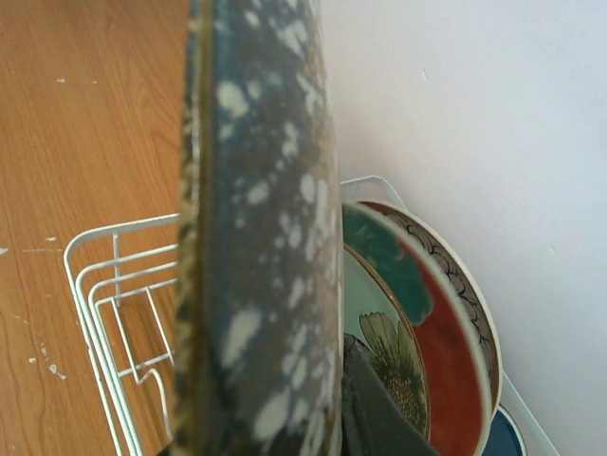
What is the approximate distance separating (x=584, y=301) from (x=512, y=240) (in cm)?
7.6

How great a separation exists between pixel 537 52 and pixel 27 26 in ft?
1.808

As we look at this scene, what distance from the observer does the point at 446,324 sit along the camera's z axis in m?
0.209

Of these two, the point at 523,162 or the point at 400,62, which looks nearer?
the point at 523,162

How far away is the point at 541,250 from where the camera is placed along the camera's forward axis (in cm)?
33.7

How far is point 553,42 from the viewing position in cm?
29.7

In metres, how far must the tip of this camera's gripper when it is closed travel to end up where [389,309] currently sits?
0.132

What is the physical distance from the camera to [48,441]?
0.874 ft

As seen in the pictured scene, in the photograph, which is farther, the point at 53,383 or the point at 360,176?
the point at 360,176

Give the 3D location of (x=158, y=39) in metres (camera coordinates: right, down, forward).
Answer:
(-0.207, -0.268, 0.528)

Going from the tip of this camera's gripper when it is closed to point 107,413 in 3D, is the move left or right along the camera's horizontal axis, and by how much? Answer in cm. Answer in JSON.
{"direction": "left", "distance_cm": 15.4}

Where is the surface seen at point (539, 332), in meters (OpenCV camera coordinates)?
(0.228, 0.103, 0.354)

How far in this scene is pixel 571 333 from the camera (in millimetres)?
332

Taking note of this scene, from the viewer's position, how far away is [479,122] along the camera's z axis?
0.358 meters

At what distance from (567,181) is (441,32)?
0.615ft

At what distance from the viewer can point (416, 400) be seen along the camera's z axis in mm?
205

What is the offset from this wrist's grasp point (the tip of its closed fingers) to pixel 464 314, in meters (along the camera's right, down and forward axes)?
(0.090, 0.018, 0.115)

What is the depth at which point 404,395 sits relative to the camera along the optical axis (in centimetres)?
21.0

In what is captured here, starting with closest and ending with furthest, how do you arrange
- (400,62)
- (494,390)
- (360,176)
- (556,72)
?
1. (494,390)
2. (556,72)
3. (400,62)
4. (360,176)

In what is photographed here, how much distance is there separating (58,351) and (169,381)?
0.297 ft

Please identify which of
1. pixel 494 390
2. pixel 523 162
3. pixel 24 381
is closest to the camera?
pixel 494 390

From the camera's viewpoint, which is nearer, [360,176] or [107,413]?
[107,413]

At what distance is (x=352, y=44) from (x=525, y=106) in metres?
0.231

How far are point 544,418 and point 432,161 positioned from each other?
284 mm

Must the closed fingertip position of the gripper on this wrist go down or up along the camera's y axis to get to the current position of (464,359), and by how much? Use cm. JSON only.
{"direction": "down", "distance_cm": 4.0}

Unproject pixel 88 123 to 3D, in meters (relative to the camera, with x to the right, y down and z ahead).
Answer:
(-0.239, -0.114, 0.409)

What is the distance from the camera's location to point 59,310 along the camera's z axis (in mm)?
310
